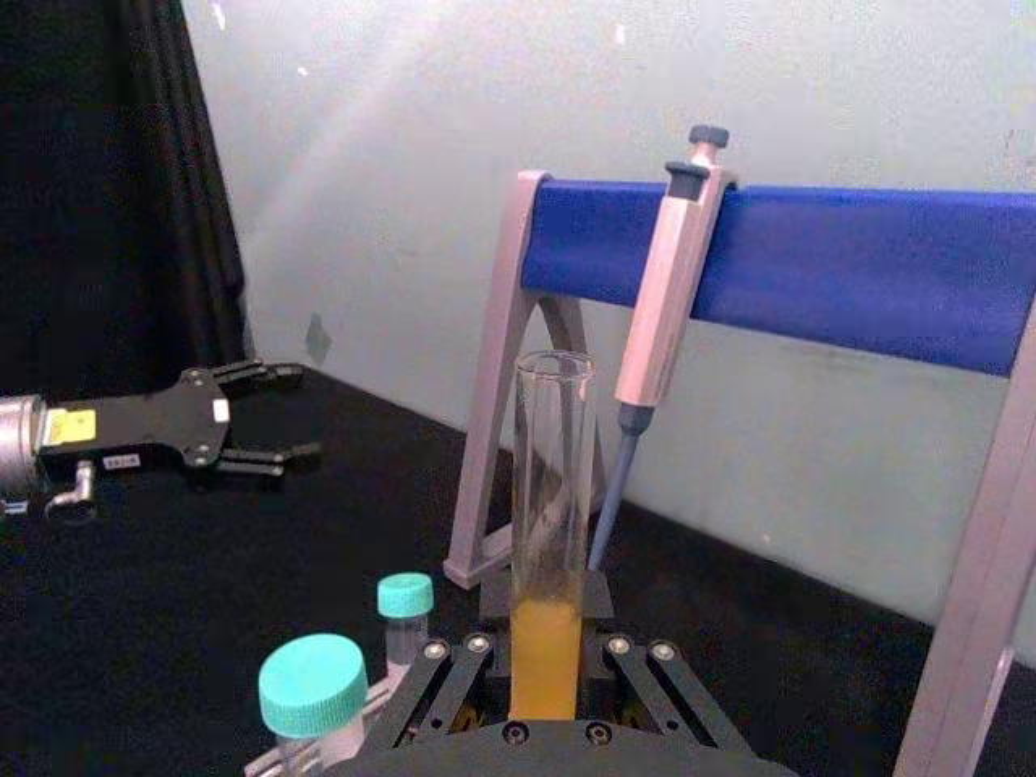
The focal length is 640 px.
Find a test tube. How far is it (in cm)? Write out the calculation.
Pixel: (314, 675)
Edges: (261, 705), (361, 705)
Span in pixels = 361 - 261 = 100 px
Real span ≈ 3.1 cm
Depth = focal length * real span / span in pixels = 640 * 3.1 / 100 = 19.8 cm
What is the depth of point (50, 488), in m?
0.352
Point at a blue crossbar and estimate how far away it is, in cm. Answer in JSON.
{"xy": [923, 275], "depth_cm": 25.1}
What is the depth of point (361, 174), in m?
0.693
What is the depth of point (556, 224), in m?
0.382
